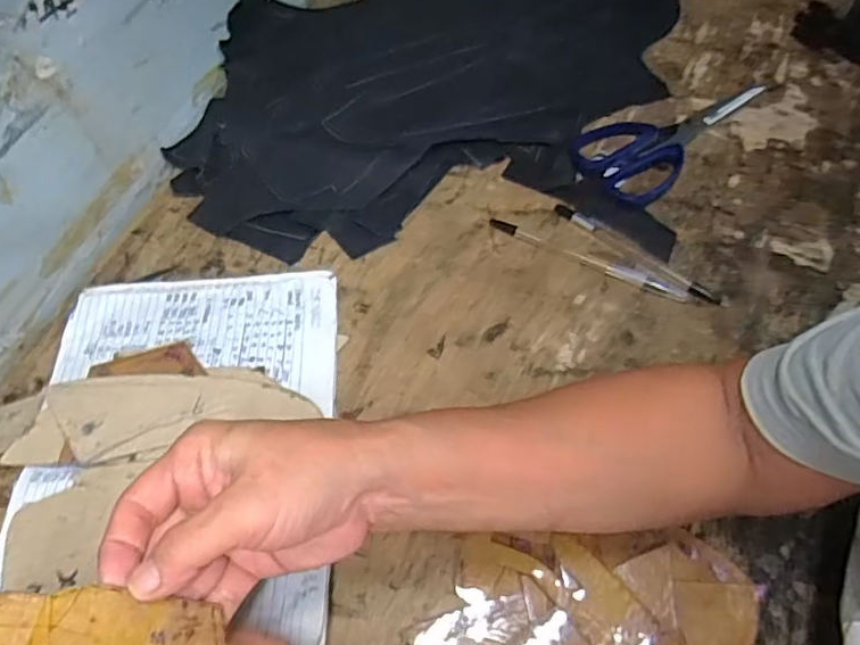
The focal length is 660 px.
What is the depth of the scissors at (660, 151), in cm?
55.1
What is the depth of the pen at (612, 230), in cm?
49.4
